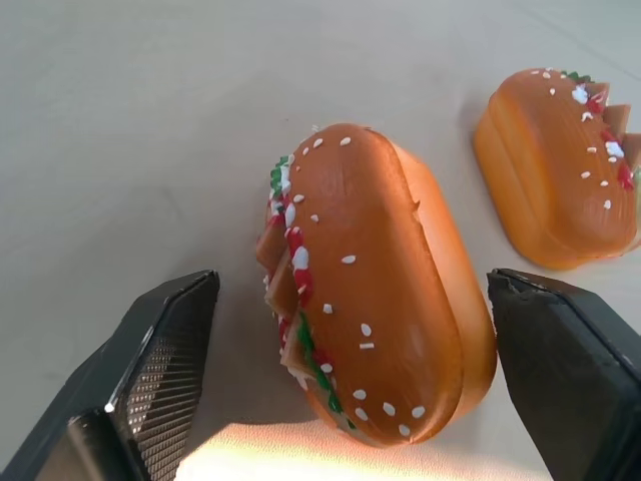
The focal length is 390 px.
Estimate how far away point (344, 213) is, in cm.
8.7
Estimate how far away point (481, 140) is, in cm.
16.9
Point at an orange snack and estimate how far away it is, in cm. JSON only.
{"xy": [557, 155], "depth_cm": 13.7}
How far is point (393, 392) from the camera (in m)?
0.076
